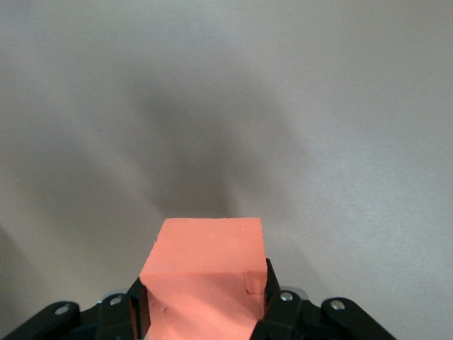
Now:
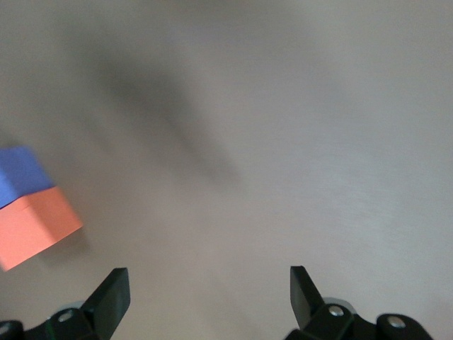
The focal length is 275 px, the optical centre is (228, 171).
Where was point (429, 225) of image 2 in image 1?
[264, 250]
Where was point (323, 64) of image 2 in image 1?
[123, 77]
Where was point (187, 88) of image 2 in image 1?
[4, 114]
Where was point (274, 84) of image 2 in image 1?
[80, 103]
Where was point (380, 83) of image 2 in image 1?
[183, 91]
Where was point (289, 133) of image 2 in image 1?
[101, 152]
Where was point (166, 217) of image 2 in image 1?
[4, 245]
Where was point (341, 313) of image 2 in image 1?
on the gripper
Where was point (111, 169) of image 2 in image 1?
out of view
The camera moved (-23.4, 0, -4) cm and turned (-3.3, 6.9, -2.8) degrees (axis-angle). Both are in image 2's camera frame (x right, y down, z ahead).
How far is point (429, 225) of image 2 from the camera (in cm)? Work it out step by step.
Same point in image 1: (264, 250)
Lens distortion: small
Without the rotation = (264, 250) rotated by (3.3, -6.9, 2.8) degrees = (227, 233)
Parallax in x = 227 - 429 = -202 px
Pixels from centre = 227 - 228 = -1 px
Depth = (focal length * move right - pixels from centre * move ahead) / parallax = (275 * (-23.4) - (-1) * (-4)) / (-202) = (-6435 - 4) / (-202) = -6439 / (-202) = 31.9 cm
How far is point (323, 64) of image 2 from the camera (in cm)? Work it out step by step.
Same point in image 1: (123, 77)
Lens distortion: small
Without the rotation = (123, 77) rotated by (3.3, -6.9, 2.8) degrees = (86, 47)
Parallax in x = 86 - 323 = -237 px
Pixels from centre = 86 - 228 = -142 px
Depth = (focal length * move right - pixels from centre * move ahead) / parallax = (275 * (-23.4) - (-142) * (-4)) / (-237) = (-6435 - 568) / (-237) = -7003 / (-237) = 29.5 cm
